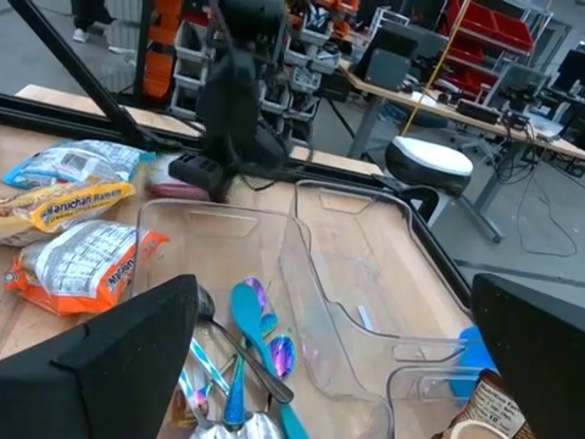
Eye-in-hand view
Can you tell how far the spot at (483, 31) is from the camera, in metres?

4.45 m

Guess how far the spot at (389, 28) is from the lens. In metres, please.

2.12 m

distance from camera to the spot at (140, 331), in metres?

0.08 m

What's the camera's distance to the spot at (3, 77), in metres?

2.40 m

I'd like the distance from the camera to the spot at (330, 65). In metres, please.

2.20 m

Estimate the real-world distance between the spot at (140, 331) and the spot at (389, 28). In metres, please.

2.36 m

